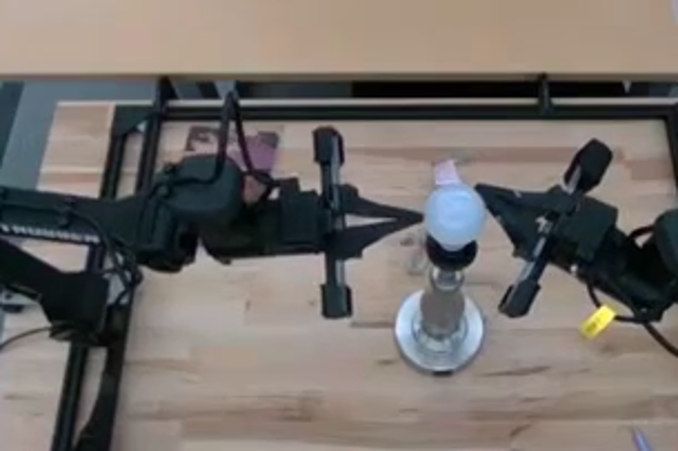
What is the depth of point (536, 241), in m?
0.664
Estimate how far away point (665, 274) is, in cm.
60.9
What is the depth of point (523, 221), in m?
0.665
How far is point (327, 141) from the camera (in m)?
0.659
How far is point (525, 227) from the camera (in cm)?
66.0
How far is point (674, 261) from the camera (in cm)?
59.3
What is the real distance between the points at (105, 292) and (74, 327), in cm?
5.8
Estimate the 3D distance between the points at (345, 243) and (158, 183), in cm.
17.2
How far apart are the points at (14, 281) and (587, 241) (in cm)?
63.4
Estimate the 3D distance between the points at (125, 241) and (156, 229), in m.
0.030
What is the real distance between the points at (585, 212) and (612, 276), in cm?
8.3
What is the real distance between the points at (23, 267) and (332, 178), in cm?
40.5
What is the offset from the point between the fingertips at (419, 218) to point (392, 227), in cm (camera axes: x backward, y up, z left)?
0.7, -0.8, 2.5
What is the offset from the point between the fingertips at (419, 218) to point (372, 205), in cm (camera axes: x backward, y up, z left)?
0.6, 1.3, 4.4
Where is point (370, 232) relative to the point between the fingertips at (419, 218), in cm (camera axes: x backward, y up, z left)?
0.8, -1.2, 4.6
